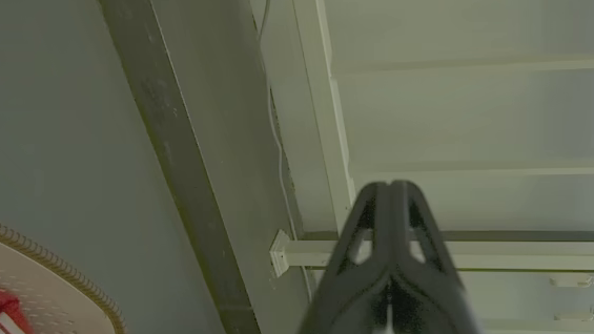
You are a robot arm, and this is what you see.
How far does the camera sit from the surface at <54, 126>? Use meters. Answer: It's about 0.649 meters away.
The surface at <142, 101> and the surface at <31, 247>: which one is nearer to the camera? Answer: The surface at <31, 247>, I think.
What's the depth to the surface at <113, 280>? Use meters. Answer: 0.731 meters, roughly.
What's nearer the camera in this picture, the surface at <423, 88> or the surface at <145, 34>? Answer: Looks like the surface at <145, 34>.
